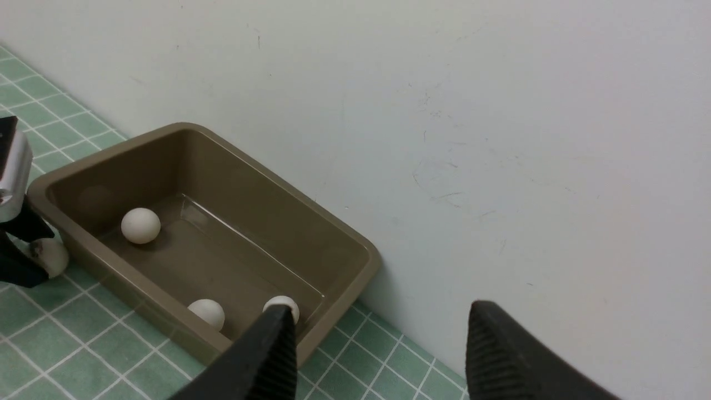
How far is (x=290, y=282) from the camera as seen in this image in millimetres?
635

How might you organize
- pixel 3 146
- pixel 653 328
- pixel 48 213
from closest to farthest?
pixel 3 146 < pixel 48 213 < pixel 653 328

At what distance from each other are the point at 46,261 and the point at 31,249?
0.060 ft

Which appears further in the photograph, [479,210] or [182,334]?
[479,210]

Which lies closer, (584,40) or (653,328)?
(584,40)

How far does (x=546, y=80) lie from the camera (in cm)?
44.2

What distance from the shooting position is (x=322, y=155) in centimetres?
58.5

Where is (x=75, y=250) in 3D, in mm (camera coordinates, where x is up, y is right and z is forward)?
(-41, -287, 500)

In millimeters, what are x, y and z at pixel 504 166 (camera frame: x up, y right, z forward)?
(41, 135, 492)

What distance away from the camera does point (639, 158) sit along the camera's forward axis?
0.43m

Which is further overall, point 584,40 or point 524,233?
point 524,233

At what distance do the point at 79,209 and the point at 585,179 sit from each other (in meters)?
0.52

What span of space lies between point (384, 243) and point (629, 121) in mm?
287

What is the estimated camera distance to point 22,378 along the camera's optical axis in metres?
0.43

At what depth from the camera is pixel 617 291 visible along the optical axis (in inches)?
19.52

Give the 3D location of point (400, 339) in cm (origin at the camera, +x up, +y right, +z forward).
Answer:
(-16.4, 4.3, 63.5)

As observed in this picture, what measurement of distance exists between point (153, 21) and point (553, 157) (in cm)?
48.7

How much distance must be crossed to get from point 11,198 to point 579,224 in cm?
48.0

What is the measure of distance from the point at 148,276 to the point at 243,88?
239 mm

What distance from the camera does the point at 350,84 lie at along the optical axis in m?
0.53

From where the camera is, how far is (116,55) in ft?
2.18

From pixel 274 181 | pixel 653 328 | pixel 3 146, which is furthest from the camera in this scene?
pixel 274 181

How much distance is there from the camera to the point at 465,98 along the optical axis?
0.48 metres
